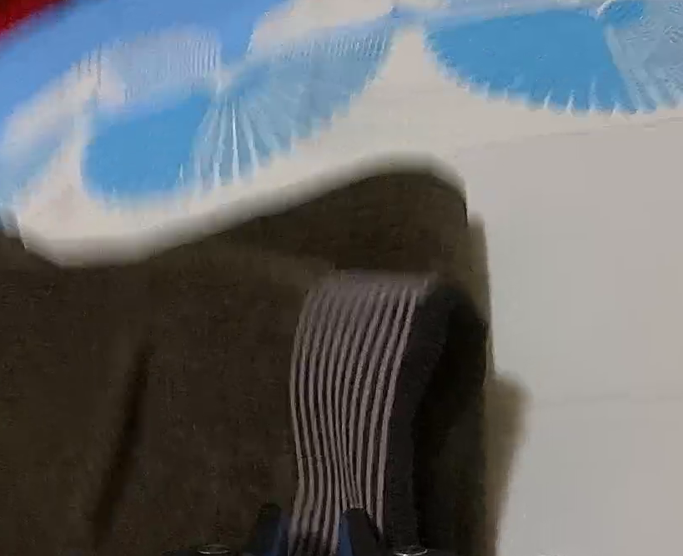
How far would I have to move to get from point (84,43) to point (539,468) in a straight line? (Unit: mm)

736mm.

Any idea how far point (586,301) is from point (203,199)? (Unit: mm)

252mm.

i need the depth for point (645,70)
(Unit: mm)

366mm.

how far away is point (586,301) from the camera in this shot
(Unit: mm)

272mm.

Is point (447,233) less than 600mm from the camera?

Yes.

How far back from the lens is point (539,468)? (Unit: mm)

230mm.

